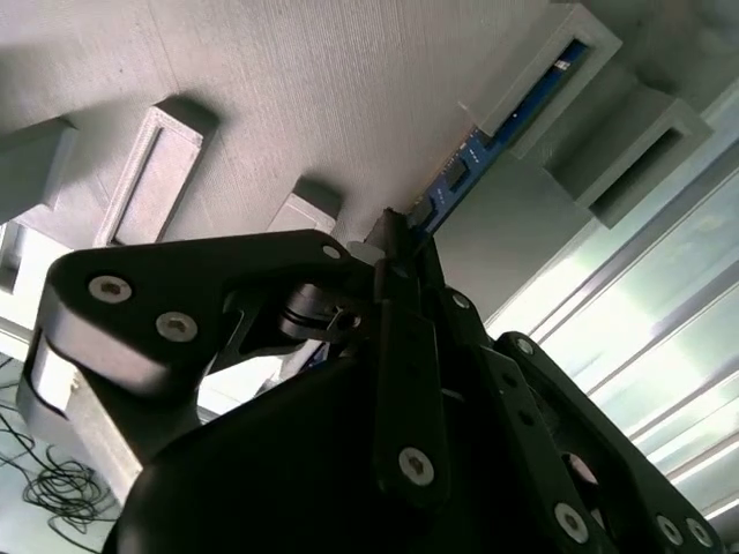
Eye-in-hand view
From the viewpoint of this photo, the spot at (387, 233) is 13.7 cm away.
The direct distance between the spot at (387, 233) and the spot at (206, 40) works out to 7.6 cm.
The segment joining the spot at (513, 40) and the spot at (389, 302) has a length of 8.2 cm.
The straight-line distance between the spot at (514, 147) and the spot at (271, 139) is 7.4 cm.
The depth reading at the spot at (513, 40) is 12.5 cm.
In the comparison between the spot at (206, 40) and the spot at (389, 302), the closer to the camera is the spot at (389, 302).
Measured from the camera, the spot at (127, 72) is 13.6 cm away.
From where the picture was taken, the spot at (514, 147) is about 12.2 cm away.
